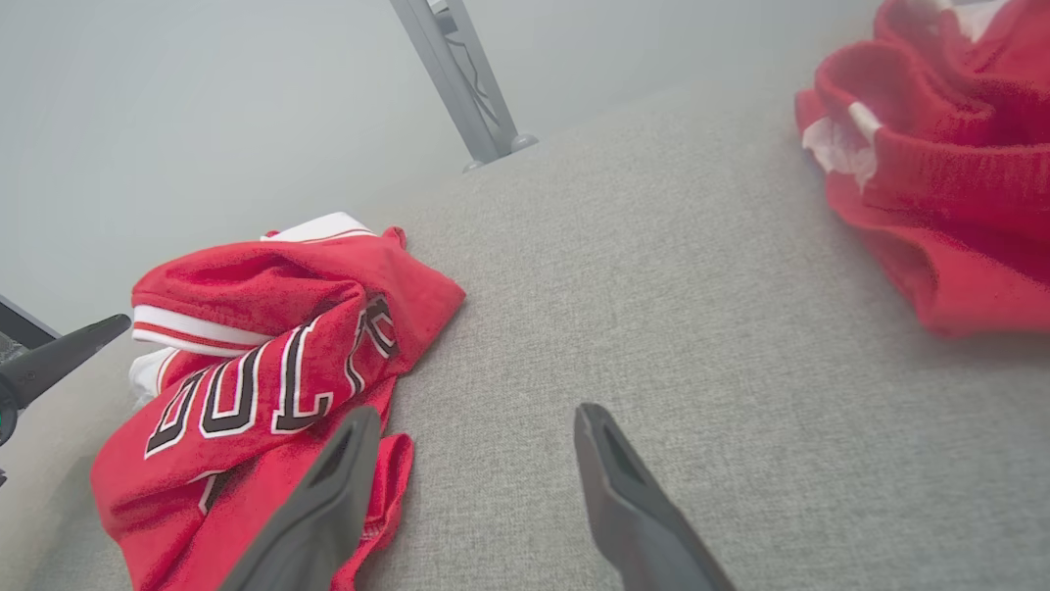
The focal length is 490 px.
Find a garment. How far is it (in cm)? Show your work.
Position in the image: (303, 313)
Endpoints: (101, 517), (375, 235)
Apparent size = √((375 - 101)² + (517 - 235)²) = 393 px
Physical size ≈ 18.1 cm
Distance = focal length · physical size / apparent size = 490 · 18.1 / 393 = 22.6 cm
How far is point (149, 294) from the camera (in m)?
0.22
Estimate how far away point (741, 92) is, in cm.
27.9
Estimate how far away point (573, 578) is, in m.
0.15
